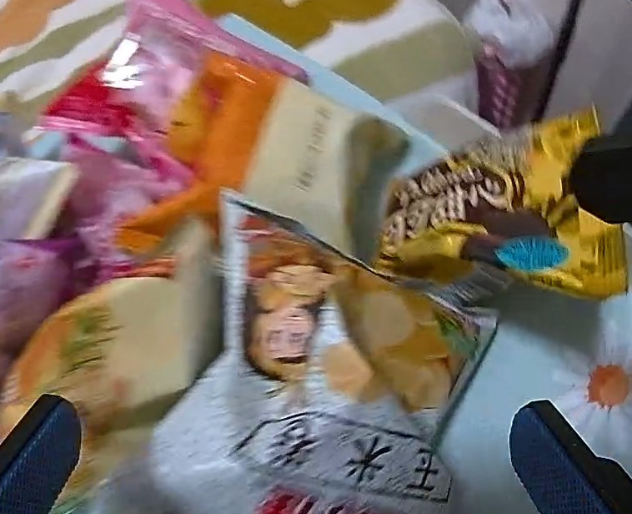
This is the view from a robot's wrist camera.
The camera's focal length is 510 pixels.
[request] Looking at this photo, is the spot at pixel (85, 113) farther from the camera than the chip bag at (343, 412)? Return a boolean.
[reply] true
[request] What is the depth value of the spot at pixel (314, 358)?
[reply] Roughly 13.4cm.
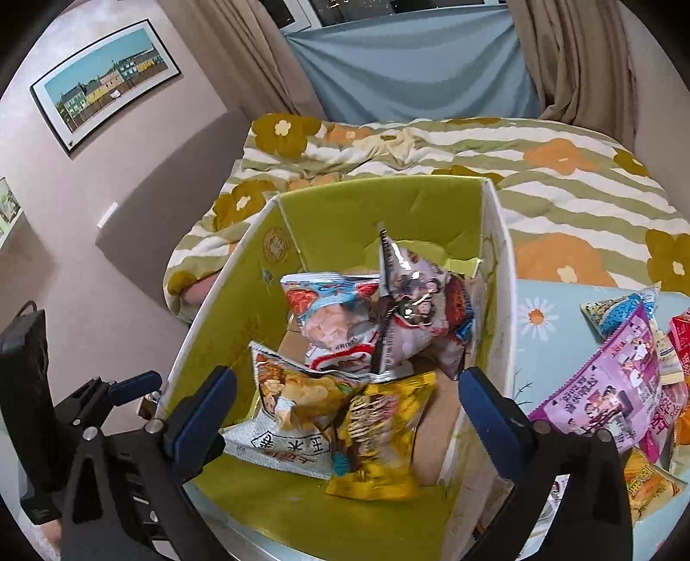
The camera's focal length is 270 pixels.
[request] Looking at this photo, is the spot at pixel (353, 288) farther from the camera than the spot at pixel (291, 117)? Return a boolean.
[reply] false
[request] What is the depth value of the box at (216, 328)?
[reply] Roughly 24.5cm.
